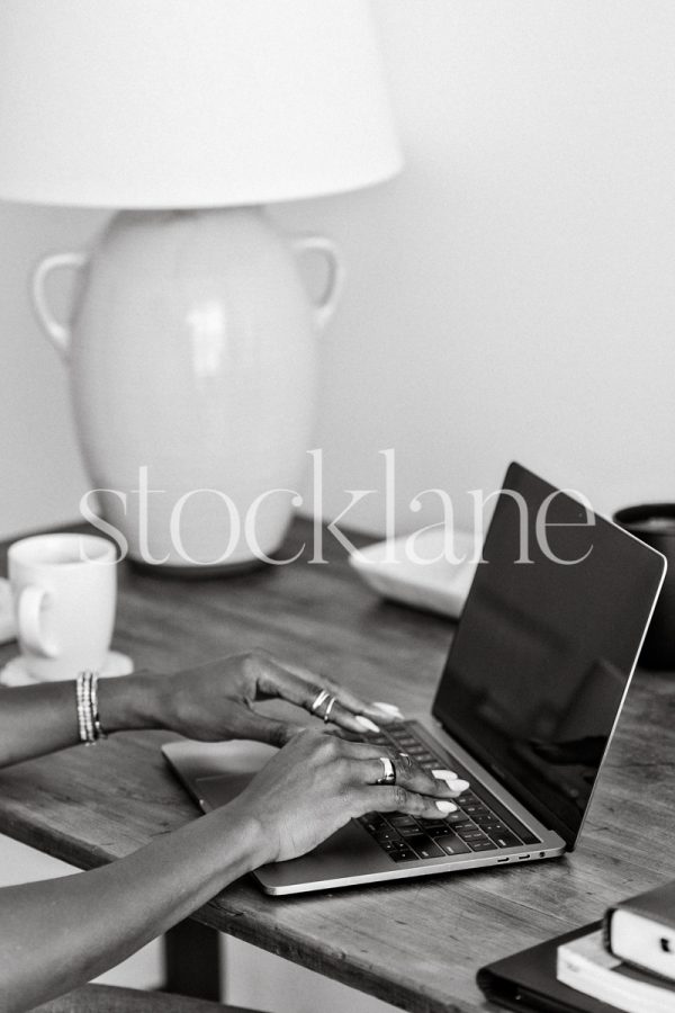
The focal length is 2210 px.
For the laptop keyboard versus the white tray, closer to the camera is the laptop keyboard.
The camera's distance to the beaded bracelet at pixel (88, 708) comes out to 5.4ft.
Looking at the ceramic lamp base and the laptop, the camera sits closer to the laptop.
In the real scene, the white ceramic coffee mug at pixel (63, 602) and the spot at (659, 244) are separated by 1.9ft, point to point.
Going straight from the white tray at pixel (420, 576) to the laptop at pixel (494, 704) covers 1.1ft.
